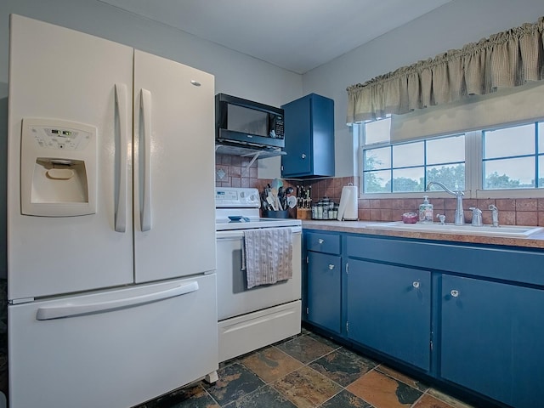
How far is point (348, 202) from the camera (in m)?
2.568
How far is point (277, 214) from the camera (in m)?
2.642
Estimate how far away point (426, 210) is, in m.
2.117
